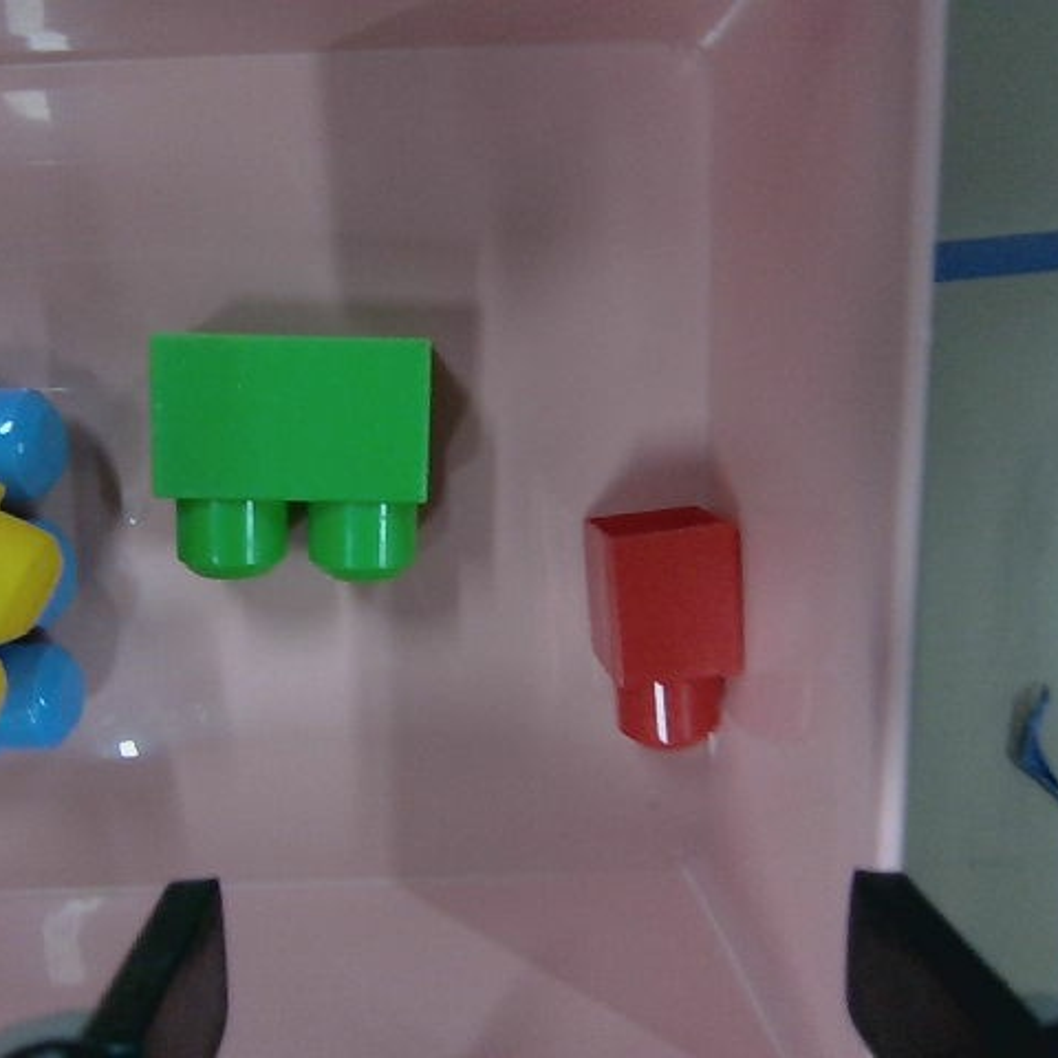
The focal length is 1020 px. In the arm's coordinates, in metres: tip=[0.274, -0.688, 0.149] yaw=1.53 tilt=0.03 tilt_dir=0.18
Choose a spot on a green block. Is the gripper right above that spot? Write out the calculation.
Green block: pixel (265, 424)
Spot straight below the gripper: (495, 675)
Gap right in the image: about -0.055 m
Gap up in the image: about 0.074 m
Image right, in the arm's axes = (cos(yaw), sin(yaw)) = (cos(1.53), sin(1.53)) = (0.041, 0.999)
Image up, in the arm's axes = (-sin(yaw), cos(yaw)) = (-0.999, 0.041)
Move = gap right * image right + gap up * image up = -0.055 * (0.041, 0.999) + 0.074 * (-0.999, 0.041) = (-0.076, -0.052) m
Target = tip + move = (0.274, -0.688) + (-0.076, -0.052) = (0.198, -0.740) m
Distance to move = sqrt((-0.076)^2 + (-0.052)^2) = 0.092 m
Lined up (within 0.02 m)? 0.092 >= 0.02, so no
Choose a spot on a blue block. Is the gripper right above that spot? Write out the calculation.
Blue block: pixel (5, 435)
Spot straight below the gripper: (495, 675)
Gap right in the image: about -0.118 m
Gap up in the image: about 0.072 m
Image right, in the arm's axes = (cos(yaw), sin(yaw)) = (cos(1.53), sin(1.53)) = (0.041, 0.999)
Image up, in the arm's axes = (-sin(yaw), cos(yaw)) = (-0.999, 0.041)
Move = gap right * image right + gap up * image up = -0.118 * (0.041, 0.999) + 0.072 * (-0.999, 0.041) = (-0.077, -0.115) m
Target = tip + move = (0.274, -0.688) + (-0.077, -0.115) = (0.197, -0.803) m
Distance to move = sqrt((-0.077)^2 + (-0.115)^2) = 0.138 m
Lined up (within 0.02 m)? 0.138 >= 0.02, so no
